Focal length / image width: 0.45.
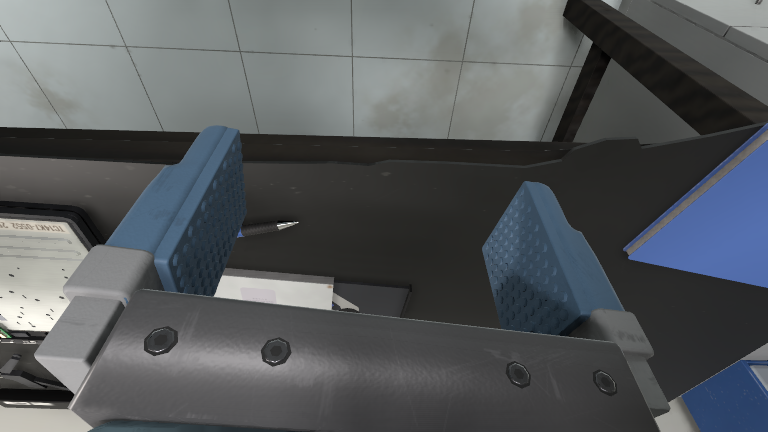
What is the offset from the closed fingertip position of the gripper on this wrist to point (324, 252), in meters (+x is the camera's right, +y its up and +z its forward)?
(-0.056, -0.042, 0.217)

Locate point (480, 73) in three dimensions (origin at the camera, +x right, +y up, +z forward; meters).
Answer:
(0.263, 0.389, 0.982)

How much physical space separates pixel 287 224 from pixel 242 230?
0.041 m

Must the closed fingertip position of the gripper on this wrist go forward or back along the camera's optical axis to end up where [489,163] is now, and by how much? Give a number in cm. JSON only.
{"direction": "forward", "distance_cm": 15.5}

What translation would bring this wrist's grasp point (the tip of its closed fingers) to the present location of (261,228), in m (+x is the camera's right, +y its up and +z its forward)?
(-0.105, -0.018, 0.182)

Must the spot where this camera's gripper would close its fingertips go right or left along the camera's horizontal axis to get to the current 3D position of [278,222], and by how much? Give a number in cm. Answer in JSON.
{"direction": "left", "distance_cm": 9.0}

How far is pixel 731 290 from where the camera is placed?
392mm

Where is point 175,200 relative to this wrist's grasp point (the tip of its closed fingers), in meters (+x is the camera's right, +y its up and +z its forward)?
(-0.047, -0.003, -0.046)

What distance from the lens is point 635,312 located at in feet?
1.391

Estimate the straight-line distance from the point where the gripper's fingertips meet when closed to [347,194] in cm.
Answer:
16.8

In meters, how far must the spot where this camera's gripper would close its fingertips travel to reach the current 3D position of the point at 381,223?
0.190

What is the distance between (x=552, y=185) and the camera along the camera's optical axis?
289 mm

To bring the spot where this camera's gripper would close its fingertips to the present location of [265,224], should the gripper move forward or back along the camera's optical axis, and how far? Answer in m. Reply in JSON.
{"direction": "forward", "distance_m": 0.182}

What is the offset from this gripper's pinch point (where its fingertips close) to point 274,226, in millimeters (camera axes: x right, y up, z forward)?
(-93, -16, 180)

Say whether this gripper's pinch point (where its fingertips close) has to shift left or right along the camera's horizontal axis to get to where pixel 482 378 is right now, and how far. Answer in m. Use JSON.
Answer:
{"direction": "right", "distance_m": 0.019}

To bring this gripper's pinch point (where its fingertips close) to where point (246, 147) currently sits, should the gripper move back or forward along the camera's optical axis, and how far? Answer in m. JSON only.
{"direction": "forward", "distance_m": 0.161}

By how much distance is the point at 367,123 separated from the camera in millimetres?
1090

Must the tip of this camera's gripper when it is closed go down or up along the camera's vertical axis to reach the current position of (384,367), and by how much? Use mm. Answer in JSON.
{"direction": "down", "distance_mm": 33}
